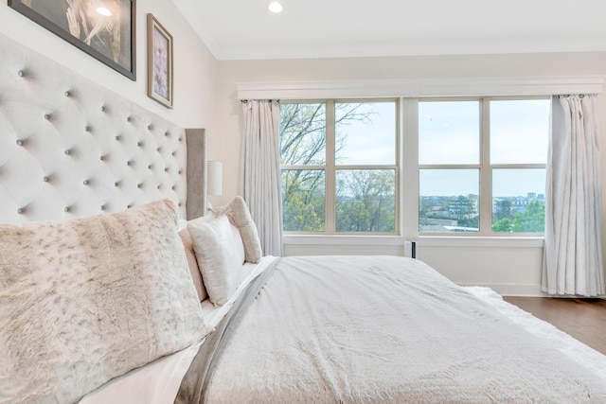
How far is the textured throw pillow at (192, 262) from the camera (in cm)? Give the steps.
Edges: (182, 227), (204, 300)
Actual span ≈ 33.4 cm
Span in pixels = √((204 − 182)² + (300 − 227)²) = 76 px
Focal length ≈ 280 px
Distance from the camera = focal length × actual span / span in pixels = 280 × 33.4 / 76 = 123.1 cm
